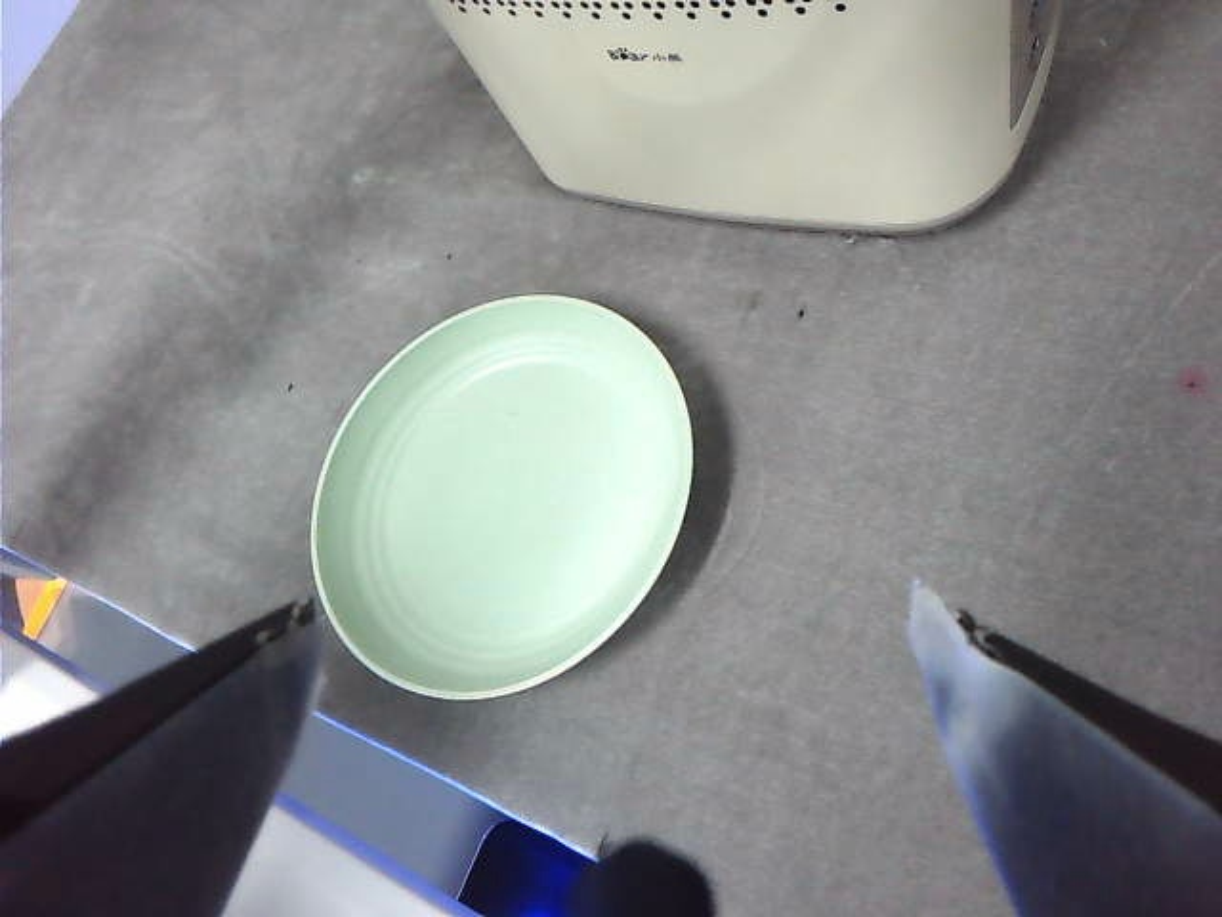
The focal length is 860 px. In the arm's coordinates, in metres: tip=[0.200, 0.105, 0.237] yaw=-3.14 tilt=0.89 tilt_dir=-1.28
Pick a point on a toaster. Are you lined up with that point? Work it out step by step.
Toaster: at (875, 115)
Going straight down, the gripper lands at: (819, 788)
Gap right in the picture: about 0.053 m
Gap up in the picture: about 0.221 m
Picture right, in the arm's axes = (cos(yaw), sin(yaw)) = (cos(-3.14), sin(-3.14)) = (-1.000, -0.002)
Picture up, in the arm's axes = (-sin(yaw), cos(yaw)) = (0.002, -1.000)
Move = gap right * picture right + gap up * picture up = 0.053 * (-1.000, -0.002) + 0.221 * (0.002, -1.000) = (-0.053, -0.221) m
Target = tip + move = (0.200, 0.105) + (-0.053, -0.221) = (0.147, -0.116) m
Length of the move = sqrt((-0.053)^2 + (-0.221)^2) = 0.227 m
Lined up (within 0.02 m)? 0.227 >= 0.02, so no
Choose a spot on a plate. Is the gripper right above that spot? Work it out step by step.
Plate: at (506, 476)
Going straight down, the gripper lands at: (819, 788)
Gap right in the picture: about -0.137 m
Gap up in the picture: about 0.144 m
Picture right, in the arm's axes = (cos(yaw), sin(yaw)) = (cos(-3.14), sin(-3.14)) = (-1.000, -0.002)
Picture up, in the arm's axes = (-sin(yaw), cos(yaw)) = (0.002, -1.000)
Move = gap right * picture right + gap up * picture up = -0.137 * (-1.000, -0.002) + 0.144 * (0.002, -1.000) = (0.137, -0.144) m
Target = tip + move = (0.200, 0.105) + (0.137, -0.144) = (0.337, -0.039) m
Length of the move = sqrt(0.137^2 + (-0.144)^2) = 0.199 m
Lined up (within 0.02 m)? 0.199 >= 0.02, so no
